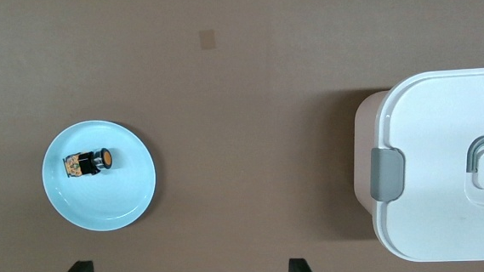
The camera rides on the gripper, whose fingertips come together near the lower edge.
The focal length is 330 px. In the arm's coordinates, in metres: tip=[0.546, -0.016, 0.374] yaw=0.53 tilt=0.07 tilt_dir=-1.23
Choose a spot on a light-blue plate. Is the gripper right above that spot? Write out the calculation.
Light-blue plate: pixel (108, 200)
Where the gripper would land: (211, 143)
Gap right in the image ~ -0.176 m
Gap up in the image ~ -0.095 m
Image right, in the arm's axes = (cos(yaw), sin(yaw)) = (cos(0.53), sin(0.53)) = (0.863, 0.506)
Image up, in the arm's axes = (-sin(yaw), cos(yaw)) = (-0.506, 0.863)
Move = gap right * image right + gap up * image up = -0.176 * (0.863, 0.506) + (-0.095) * (-0.506, 0.863) = (-0.104, -0.171) m
Target = tip + move = (0.546, -0.016) + (-0.104, -0.171) = (0.442, -0.187) m
Length of the move = sqrt((-0.104)**2 + (-0.171)**2) = 0.200 m
Lined up (within 0.02 m)? 0.200 >= 0.02, so no
